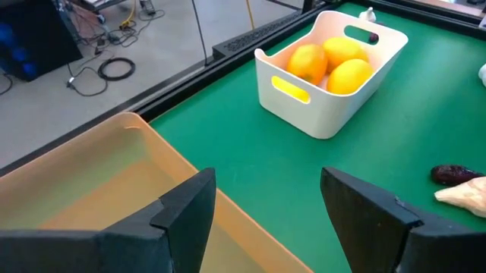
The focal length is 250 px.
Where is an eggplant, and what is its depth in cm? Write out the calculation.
Position in the image: (451, 175)
Edges: (457, 164), (457, 184)
Size in pixels = 184 - 164 = 20 px
Real size ≈ 2.2 cm
Depth = focal length · real size / size in pixels = 250 · 2.2 / 20 = 27.5 cm
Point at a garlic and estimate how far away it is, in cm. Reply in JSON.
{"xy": [465, 196], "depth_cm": 25.0}
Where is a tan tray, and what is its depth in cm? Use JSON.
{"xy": [63, 192], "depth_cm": 25.2}
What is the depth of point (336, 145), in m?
0.318
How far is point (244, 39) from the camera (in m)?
1.059
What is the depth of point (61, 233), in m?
0.036
